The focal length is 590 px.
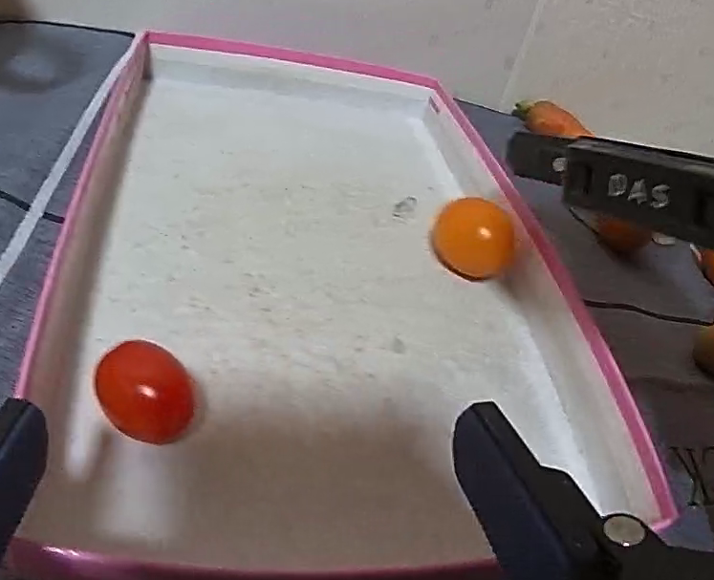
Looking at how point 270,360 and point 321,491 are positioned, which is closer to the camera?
point 321,491

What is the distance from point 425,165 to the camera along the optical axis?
330 millimetres

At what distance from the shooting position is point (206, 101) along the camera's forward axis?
316 millimetres

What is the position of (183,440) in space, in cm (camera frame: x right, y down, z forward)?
(-5.0, 4.5, 16.3)

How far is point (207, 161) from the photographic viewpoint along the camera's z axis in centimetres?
27.1

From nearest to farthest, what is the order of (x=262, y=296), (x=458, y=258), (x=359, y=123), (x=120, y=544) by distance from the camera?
(x=120, y=544)
(x=262, y=296)
(x=458, y=258)
(x=359, y=123)

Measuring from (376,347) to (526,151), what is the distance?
0.098m

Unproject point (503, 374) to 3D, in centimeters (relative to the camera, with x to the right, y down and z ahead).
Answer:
(5.8, 3.3, 22.5)

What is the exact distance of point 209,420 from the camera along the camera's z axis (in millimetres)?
171

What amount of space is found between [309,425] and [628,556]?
12.4 centimetres

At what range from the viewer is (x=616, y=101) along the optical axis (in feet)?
1.443

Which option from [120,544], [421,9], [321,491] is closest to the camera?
[120,544]

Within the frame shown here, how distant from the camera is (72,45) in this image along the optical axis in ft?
1.086

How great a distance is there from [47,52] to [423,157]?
0.249 m

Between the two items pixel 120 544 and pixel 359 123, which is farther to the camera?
pixel 359 123

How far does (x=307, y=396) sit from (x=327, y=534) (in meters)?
0.049

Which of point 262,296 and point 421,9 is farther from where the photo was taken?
point 421,9

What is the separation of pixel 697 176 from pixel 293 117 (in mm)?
246

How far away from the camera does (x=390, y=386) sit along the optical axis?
20.4 centimetres

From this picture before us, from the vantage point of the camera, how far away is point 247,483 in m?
0.160

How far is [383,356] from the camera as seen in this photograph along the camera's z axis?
21.2 centimetres

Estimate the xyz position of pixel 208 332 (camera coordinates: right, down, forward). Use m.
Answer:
(-0.050, 0.015, 0.195)

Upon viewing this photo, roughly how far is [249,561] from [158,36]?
0.966 ft
